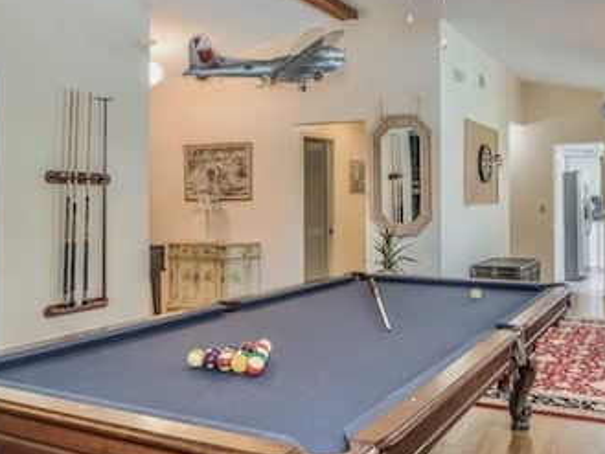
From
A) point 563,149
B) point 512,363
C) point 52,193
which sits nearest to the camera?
point 512,363

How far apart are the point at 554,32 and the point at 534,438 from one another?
144 inches

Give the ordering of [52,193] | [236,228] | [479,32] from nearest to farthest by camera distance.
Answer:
[52,193] < [479,32] < [236,228]

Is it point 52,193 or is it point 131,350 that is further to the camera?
point 52,193

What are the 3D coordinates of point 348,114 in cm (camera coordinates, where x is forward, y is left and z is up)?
(629, -49, 115)

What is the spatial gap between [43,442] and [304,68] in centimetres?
424

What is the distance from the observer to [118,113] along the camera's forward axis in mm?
4804

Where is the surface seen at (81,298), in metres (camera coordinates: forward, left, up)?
(4.58, 1.50, -0.49)

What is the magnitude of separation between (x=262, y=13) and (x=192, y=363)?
4572 millimetres

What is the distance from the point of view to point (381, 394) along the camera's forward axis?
65.1 inches

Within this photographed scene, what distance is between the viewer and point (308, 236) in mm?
7403

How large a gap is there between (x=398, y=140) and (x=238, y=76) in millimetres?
1643

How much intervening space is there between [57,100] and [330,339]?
9.77 feet

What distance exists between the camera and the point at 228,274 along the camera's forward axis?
665cm

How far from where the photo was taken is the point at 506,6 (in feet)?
15.7

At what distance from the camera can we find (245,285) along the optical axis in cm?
677

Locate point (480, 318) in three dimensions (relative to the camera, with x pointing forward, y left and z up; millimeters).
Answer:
(2587, -766, -392)

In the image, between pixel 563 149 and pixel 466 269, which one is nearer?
pixel 466 269

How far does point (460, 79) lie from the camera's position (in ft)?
20.4

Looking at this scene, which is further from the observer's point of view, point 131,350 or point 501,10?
point 501,10

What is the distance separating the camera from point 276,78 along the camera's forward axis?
5490 millimetres

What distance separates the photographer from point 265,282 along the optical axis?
689 cm

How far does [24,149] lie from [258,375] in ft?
9.80
